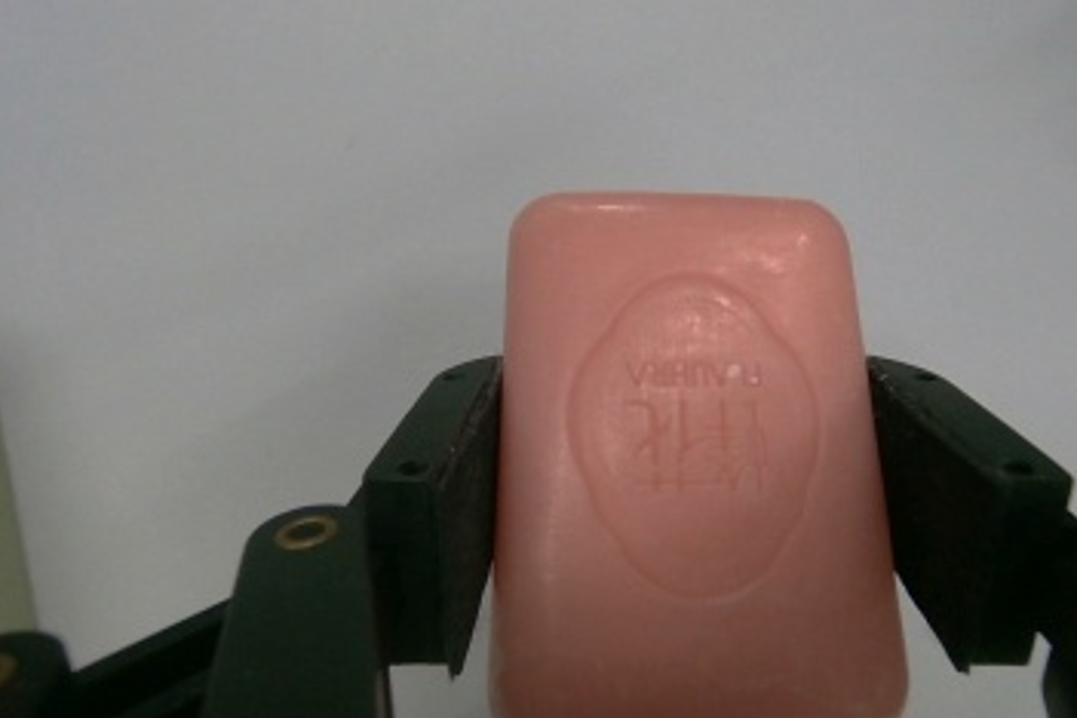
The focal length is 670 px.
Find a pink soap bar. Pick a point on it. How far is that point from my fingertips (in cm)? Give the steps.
Where the fingertips would meet: at (667, 412), depth: about 11.4 cm
Pink soap bar: at (698, 621), depth: about 6.8 cm
Ahead = object depth - fingertip depth = 6.8 - 11.4 = -4.6 cm
Right of the fingertips: about -0.1 cm
Down from the fingertips: about 1.8 cm
Total distance = sqrt(ahead^2 + right^2 + down^2) = sqrt((-4.6)^2 + (-0.1)^2 + 1.8^2) = 4.9 cm
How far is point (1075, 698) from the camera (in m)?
0.06
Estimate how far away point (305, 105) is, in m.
0.20
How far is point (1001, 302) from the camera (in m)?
0.20
